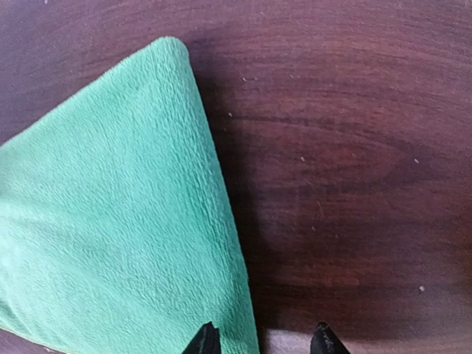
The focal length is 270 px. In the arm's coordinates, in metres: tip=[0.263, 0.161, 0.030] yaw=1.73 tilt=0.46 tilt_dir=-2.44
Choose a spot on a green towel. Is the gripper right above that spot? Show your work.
Green towel: at (122, 258)
Going straight down, the gripper lands at: (276, 311)
Error right in the picture ≈ -0.071 m
Error up in the picture ≈ 0.023 m
Picture right, in the arm's axes = (cos(yaw), sin(yaw)) = (cos(1.73), sin(1.73)) = (-0.159, 0.987)
Picture up, in the arm's axes = (-sin(yaw), cos(yaw)) = (-0.987, -0.159)
Move = error right · picture right + error up · picture up = -0.071 · (-0.159, 0.987) + 0.023 · (-0.987, -0.159) = (-0.011, -0.074) m
Goal = tip + move = (0.263, 0.161) + (-0.011, -0.074) = (0.252, 0.087) m
Length of the move = √((-0.011)² + (-0.074)²) = 0.075 m
Lined up (within 0.02 m)? 0.075 ≥ 0.02, so no
